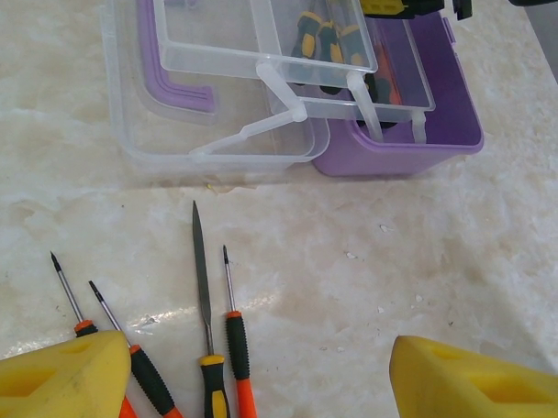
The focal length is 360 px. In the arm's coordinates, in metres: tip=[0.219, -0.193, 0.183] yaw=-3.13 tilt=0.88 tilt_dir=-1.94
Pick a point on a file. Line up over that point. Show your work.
File: pixel (201, 272)
Going straight down, the gripper lands at: (156, 349)
Error right in the picture ≈ 0.027 m
Error up in the picture ≈ 0.054 m
Picture right, in the arm's axes = (cos(yaw), sin(yaw)) = (cos(-3.13), sin(-3.13)) = (-1.000, -0.012)
Picture up, in the arm's axes = (-sin(yaw), cos(yaw)) = (0.012, -1.000)
Move = error right × picture right + error up × picture up = 0.027 × (-1.000, -0.012) + 0.054 × (0.012, -1.000) = (-0.026, -0.054) m
Goal = tip + move = (0.219, -0.193) + (-0.026, -0.054) = (0.193, -0.247) m
Distance to move = √((-0.026)² + (-0.054)²) = 0.060 m
Already lined up (within 0.02 m)? 0.060 ≥ 0.02, so no
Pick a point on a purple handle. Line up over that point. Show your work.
Purple handle: pixel (176, 88)
Going straight down, the gripper lands at: (156, 349)
Error right in the picture ≈ -0.006 m (as if seen from straight overhead; perspective puts the point's pixel right of the landing spot)
Error up in the picture ≈ 0.205 m
Picture right, in the arm's axes = (cos(yaw), sin(yaw)) = (cos(-3.13), sin(-3.13)) = (-1.000, -0.012)
Picture up, in the arm's axes = (-sin(yaw), cos(yaw)) = (0.012, -1.000)
Move = error right × picture right + error up × picture up = -0.006 × (-1.000, -0.012) + 0.205 × (0.012, -1.000) = (0.008, -0.205) m
Goal = tip + move = (0.219, -0.193) + (0.008, -0.205) = (0.227, -0.398) m
Distance to move = √(0.008² + (-0.205)²) = 0.205 m
Already lined up (within 0.02 m)? 0.205 ≥ 0.02, so no
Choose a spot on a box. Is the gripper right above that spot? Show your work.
Box: pixel (403, 148)
Going straight down, the gripper lands at: (156, 349)
Error right in the picture ≈ 0.163 m
Error up in the picture ≈ 0.150 m
Picture right, in the arm's axes = (cos(yaw), sin(yaw)) = (cos(-3.13), sin(-3.13)) = (-1.000, -0.012)
Picture up, in the arm's axes = (-sin(yaw), cos(yaw)) = (0.012, -1.000)
Move = error right × picture right + error up × picture up = 0.163 × (-1.000, -0.012) + 0.150 × (0.012, -1.000) = (-0.161, -0.152) m
Goal = tip + move = (0.219, -0.193) + (-0.161, -0.152) = (0.058, -0.345) m
Distance to move = √((-0.161)² + (-0.152)²) = 0.221 m
Lined up (within 0.02 m)? 0.221 ≥ 0.02, so no
